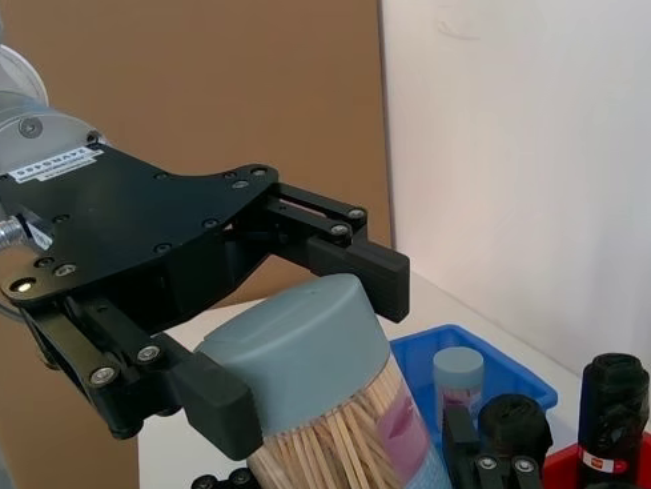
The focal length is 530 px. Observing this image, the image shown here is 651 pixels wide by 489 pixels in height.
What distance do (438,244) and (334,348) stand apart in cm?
75.7

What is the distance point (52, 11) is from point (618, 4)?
0.671 metres

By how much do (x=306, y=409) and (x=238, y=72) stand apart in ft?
2.508

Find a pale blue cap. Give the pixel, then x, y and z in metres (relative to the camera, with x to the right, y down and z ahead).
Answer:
(305, 339), at (-0.004, 0.021, 0.117)

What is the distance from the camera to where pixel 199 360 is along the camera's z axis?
5.15 inches

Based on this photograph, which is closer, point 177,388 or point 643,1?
point 177,388

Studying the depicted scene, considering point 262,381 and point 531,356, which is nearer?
point 262,381

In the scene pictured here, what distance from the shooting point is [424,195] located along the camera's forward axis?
2.831ft

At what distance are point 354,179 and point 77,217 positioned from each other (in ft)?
2.554

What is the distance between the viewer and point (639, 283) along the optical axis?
50.0cm

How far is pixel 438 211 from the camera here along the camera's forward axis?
0.827m

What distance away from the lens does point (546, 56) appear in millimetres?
559

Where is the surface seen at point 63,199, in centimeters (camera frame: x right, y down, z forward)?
(-8.6, -1.5, 17.7)

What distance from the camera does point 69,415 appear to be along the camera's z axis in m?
0.828

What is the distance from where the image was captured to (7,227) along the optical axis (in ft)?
0.605

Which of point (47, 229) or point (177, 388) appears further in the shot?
point (47, 229)

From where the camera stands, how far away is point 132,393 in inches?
4.55

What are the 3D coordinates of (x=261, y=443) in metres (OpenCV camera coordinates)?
(-0.016, 0.048, 0.126)
